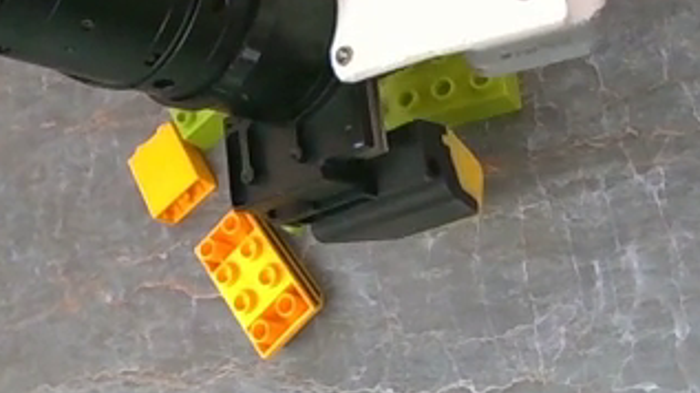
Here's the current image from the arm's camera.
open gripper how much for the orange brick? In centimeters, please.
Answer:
3.6 cm
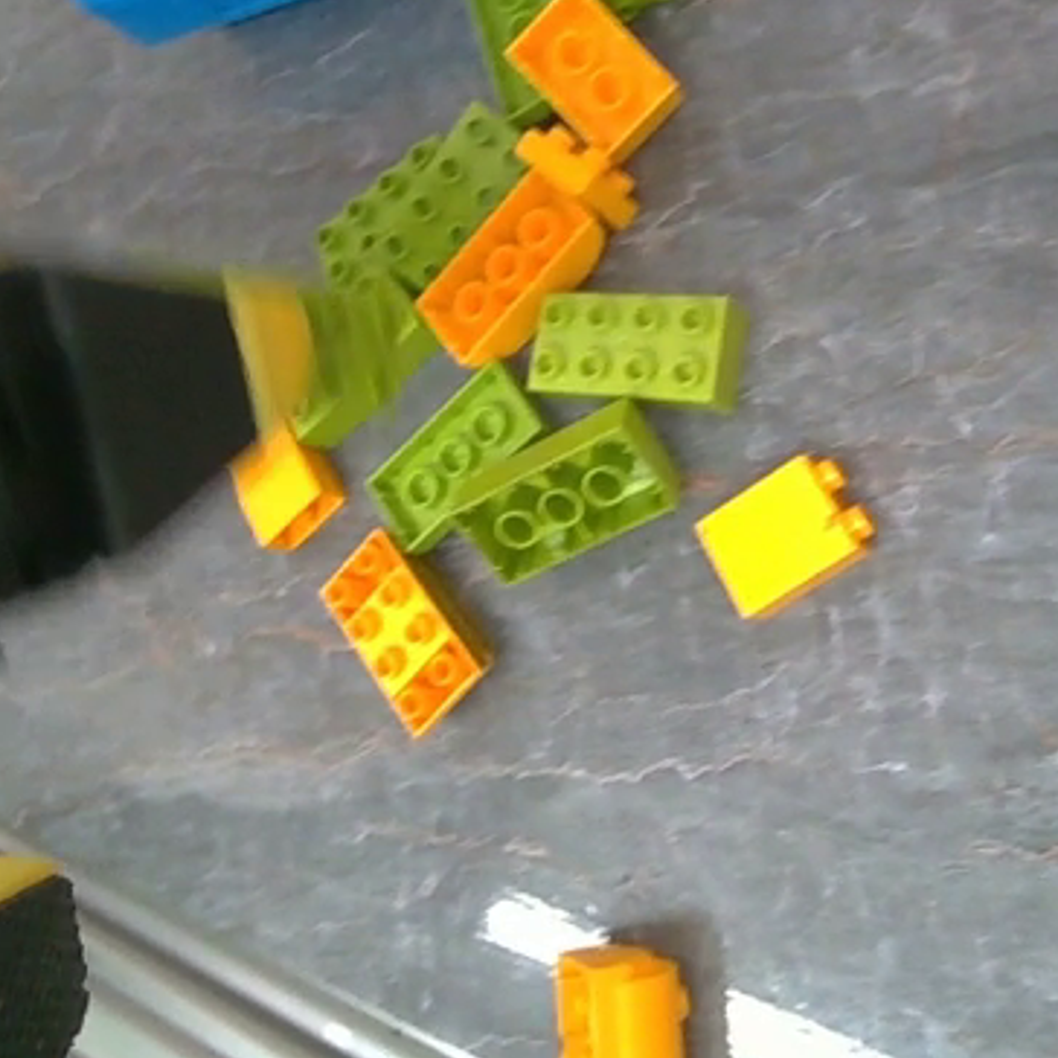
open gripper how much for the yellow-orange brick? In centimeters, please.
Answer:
4.4 cm
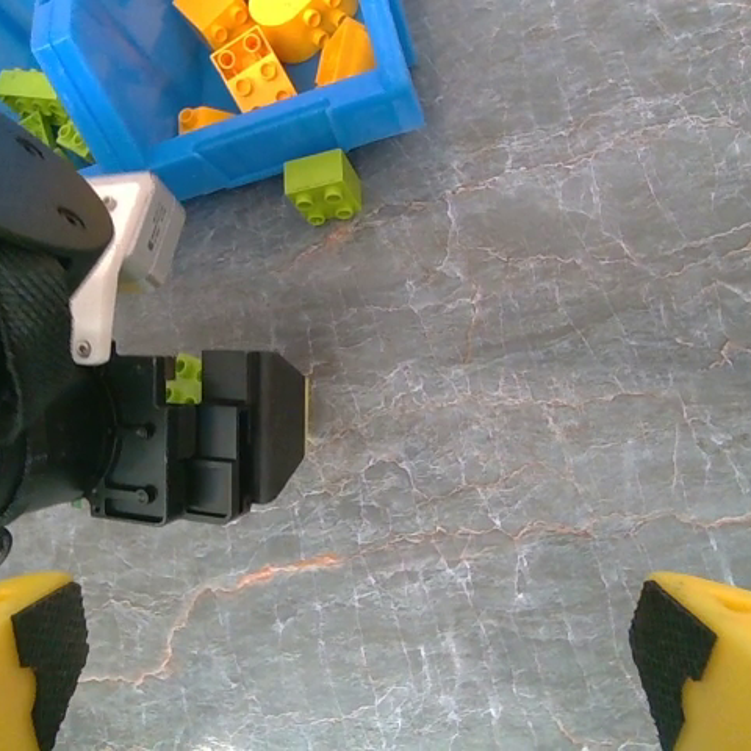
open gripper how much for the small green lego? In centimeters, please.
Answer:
3.8 cm
